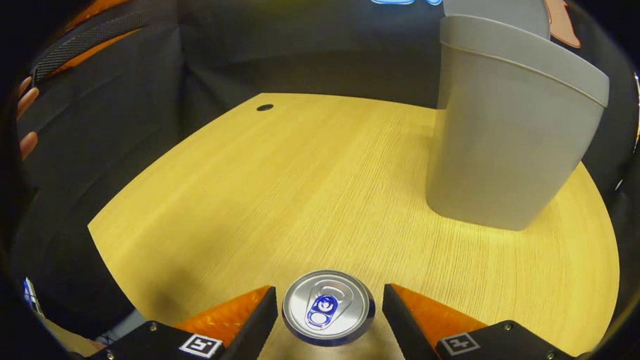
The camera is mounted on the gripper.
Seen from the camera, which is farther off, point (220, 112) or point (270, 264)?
Point (220, 112).

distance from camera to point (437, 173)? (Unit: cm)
25.5 cm.

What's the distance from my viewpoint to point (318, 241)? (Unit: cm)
26.5 cm.

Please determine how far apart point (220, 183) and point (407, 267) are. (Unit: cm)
33.6 cm.

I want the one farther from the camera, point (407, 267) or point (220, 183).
Point (220, 183).

